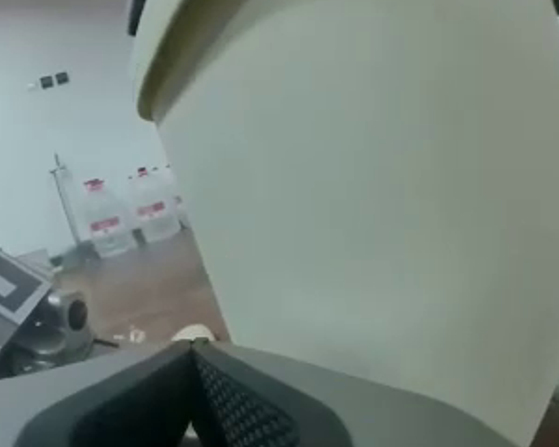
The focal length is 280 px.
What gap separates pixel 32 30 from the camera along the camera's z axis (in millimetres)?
1409

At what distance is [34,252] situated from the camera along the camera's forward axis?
5.230ft

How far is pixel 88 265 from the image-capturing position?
1.633m

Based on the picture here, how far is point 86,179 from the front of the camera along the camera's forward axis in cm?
178.0

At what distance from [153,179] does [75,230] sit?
0.734 meters

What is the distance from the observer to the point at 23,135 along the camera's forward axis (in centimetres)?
149.0

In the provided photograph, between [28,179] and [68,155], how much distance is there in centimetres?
37.0

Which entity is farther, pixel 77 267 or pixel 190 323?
pixel 77 267

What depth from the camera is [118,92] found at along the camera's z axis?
6.101 ft

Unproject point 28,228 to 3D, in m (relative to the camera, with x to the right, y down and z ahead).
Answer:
(-1.847, 0.079, 1.566)

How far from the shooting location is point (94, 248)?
5.789 ft

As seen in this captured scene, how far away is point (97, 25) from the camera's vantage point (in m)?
1.706

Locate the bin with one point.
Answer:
(384,94)

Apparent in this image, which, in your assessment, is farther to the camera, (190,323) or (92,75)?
(92,75)

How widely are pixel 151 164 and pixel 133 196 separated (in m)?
0.307

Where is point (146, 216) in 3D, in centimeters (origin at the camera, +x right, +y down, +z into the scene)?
(-98.1, -3.7, 192.9)

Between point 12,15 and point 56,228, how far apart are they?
1.960 metres
